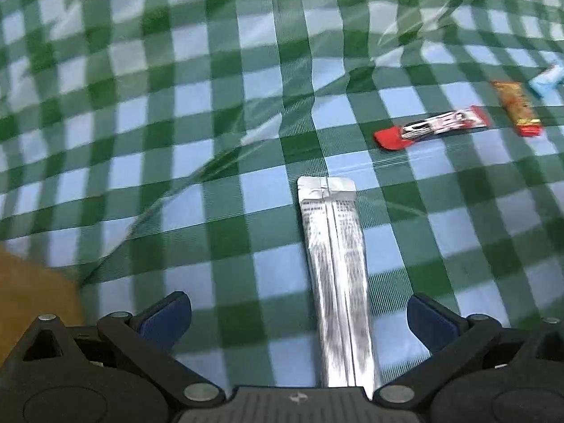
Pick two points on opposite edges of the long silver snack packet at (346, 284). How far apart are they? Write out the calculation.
Physical span ≈ 3.3 cm
Edges: (312, 289), (367, 282)
Apparent span = √((367 − 312)² + (289 − 282)²) = 55 px
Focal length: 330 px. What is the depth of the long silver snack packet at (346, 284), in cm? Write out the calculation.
Distance from the camera = focal length × physical span ÷ apparent span = 330 × 3.3 ÷ 55 = 19.8 cm
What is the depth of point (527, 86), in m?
0.26
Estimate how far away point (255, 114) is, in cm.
24.8
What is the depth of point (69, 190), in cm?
23.6
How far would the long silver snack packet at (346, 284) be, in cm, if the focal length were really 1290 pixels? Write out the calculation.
Distance from the camera = focal length × physical span ÷ apparent span = 1290 × 3.3 ÷ 55 = 77.4 cm
